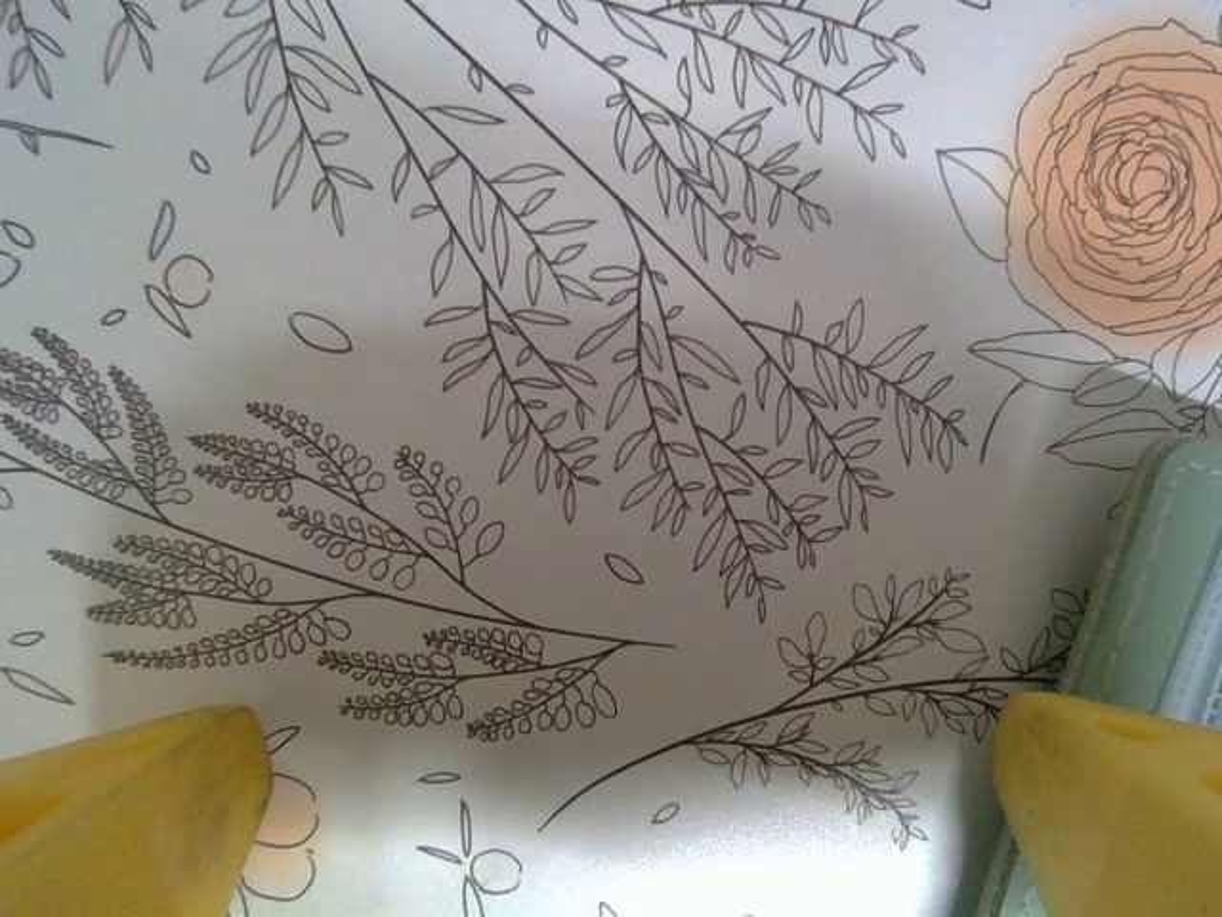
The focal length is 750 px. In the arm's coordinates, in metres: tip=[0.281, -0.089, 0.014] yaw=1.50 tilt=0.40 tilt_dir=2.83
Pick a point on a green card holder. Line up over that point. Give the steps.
Green card holder: pixel (1148, 631)
Where the gripper would land: (628, 720)
Error right in the image ≈ 0.062 m
Error up in the image ≈ 0.013 m
Image right, in the arm's axes = (cos(yaw), sin(yaw)) = (cos(1.50), sin(1.50)) = (0.071, 0.997)
Image up, in the arm's axes = (-sin(yaw), cos(yaw)) = (-0.997, 0.071)
Move = error right × image right + error up × image up = 0.062 × (0.071, 0.997) + 0.013 × (-0.997, 0.071) = (-0.009, 0.063) m
Goal = tip + move = (0.281, -0.089) + (-0.009, 0.063) = (0.272, -0.026) m
Distance to move = √((-0.009)² + 0.063²) = 0.064 m
Lined up to begin with (within 0.02 m)? 0.064 ≥ 0.02, so no
